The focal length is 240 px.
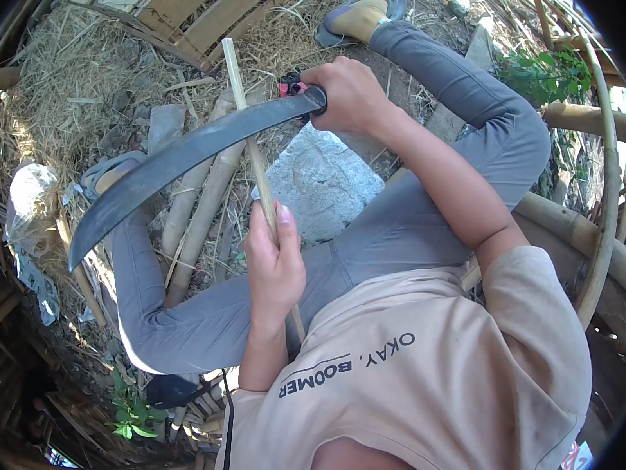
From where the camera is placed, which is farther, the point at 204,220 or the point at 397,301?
the point at 204,220

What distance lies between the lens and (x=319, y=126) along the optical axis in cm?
26.5

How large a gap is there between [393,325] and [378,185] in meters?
0.294

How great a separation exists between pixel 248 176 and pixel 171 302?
0.403 meters

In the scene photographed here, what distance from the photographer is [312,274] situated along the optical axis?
0.369m

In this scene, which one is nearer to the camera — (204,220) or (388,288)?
(388,288)

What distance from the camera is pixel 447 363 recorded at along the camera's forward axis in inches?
6.15

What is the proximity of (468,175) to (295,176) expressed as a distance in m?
0.299

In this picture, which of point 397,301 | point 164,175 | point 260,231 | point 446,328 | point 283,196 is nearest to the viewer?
point 164,175

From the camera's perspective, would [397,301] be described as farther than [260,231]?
Yes

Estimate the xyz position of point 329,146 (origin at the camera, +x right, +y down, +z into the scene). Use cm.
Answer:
(3.2, -16.4, 42.5)

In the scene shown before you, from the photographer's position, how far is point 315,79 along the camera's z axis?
0.230 m

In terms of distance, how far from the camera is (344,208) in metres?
0.465

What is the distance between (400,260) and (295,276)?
182 mm

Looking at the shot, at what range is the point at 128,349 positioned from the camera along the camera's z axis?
13.30 inches

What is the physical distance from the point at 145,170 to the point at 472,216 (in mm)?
347

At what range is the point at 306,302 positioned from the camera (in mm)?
369

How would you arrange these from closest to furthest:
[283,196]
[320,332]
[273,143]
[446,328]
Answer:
[446,328]
[320,332]
[283,196]
[273,143]

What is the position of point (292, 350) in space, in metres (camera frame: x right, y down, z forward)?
(-0.033, 0.201, 0.383)

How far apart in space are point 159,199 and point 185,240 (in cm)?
16.2

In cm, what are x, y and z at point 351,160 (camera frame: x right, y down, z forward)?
(7.4, -13.9, 43.6)

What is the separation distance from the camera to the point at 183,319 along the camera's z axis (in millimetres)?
363

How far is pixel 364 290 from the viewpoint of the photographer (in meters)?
0.318
